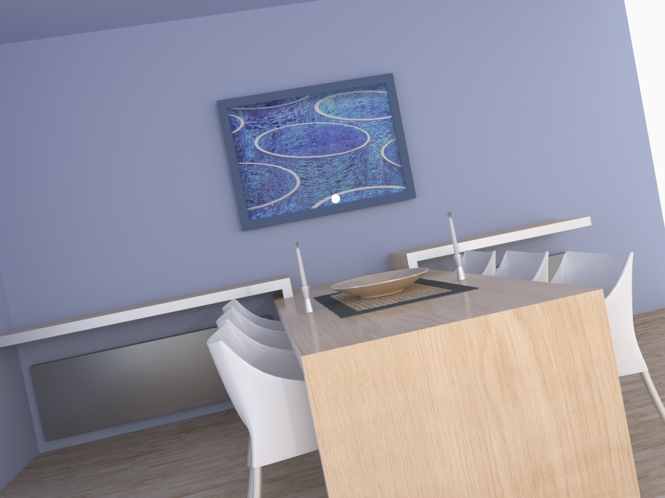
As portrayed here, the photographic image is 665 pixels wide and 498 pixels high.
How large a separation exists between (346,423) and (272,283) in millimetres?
1911

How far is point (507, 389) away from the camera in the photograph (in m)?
1.84

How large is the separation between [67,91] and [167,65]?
0.67m

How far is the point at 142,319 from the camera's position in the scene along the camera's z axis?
3942 millimetres

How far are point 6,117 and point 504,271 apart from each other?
10.8 ft

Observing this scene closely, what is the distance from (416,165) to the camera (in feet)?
13.8

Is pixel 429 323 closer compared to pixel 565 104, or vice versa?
pixel 429 323

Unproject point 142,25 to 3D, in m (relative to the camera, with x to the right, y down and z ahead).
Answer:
(-1.29, -1.52, 3.94)

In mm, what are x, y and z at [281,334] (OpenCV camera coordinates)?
(-268, 448, 3046)

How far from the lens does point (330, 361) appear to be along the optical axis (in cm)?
176

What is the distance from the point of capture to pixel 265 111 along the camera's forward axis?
13.1 feet

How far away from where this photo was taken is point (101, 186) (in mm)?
3902

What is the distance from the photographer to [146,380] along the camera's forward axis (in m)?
3.87

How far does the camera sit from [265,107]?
399cm

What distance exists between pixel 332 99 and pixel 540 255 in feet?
6.28

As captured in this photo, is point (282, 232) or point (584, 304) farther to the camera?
point (282, 232)

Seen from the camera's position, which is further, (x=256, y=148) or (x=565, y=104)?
(x=565, y=104)

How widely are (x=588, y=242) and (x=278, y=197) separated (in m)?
2.37

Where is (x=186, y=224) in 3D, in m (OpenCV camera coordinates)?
(-1.01, -0.17, 3.98)

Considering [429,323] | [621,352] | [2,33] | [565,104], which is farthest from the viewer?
[565,104]

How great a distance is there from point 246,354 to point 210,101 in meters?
2.27

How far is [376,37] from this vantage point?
417cm

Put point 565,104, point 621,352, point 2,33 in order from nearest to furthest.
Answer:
point 621,352 → point 2,33 → point 565,104
